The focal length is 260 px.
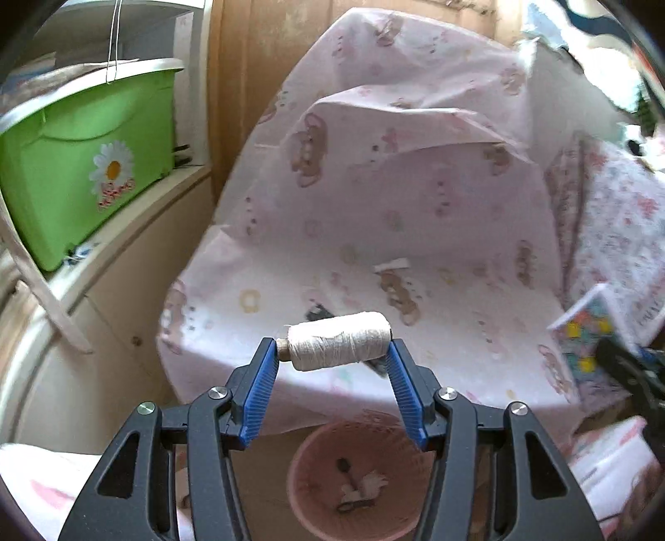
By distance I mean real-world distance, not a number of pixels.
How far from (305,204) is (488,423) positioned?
0.32m

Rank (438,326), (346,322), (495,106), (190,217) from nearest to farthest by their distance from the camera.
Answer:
(346,322)
(438,326)
(495,106)
(190,217)

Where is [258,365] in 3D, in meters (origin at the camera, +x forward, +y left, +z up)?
(0.097, 0.029, -0.035)

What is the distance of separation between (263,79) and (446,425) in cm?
76.9

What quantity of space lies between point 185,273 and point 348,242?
0.716ft

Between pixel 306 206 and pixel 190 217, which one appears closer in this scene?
pixel 306 206

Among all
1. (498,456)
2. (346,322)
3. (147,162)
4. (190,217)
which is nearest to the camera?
(498,456)

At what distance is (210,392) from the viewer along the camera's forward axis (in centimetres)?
7.6

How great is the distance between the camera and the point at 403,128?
24.9 centimetres

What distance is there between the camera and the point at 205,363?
223mm

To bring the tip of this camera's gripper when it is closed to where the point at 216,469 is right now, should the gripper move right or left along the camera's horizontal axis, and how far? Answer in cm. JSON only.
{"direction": "left", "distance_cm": 2.7}

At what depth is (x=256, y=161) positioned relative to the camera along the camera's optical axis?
355 mm

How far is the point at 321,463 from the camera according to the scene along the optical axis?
1.557 feet

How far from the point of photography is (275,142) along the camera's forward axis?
13.79 inches

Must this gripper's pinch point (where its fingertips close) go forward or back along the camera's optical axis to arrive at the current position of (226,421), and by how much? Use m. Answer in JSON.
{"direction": "back", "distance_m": 0.063}

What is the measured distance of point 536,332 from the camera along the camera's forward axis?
27.8cm

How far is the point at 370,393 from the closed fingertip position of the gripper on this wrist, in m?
0.11

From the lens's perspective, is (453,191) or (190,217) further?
(190,217)

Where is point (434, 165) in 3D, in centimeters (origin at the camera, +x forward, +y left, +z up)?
(27.4, -12.8, 13.9)

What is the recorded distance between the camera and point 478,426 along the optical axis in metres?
0.06

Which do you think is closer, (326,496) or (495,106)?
(495,106)

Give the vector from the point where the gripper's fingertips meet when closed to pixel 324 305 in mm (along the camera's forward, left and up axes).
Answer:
(153, 7, 4)

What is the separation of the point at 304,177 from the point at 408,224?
0.16m

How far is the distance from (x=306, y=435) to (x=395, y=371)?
0.55 m

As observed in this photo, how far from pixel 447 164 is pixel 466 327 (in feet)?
0.66

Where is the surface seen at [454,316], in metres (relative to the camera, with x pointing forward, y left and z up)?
(0.291, -0.156, -0.048)

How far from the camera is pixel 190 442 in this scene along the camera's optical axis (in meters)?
0.05
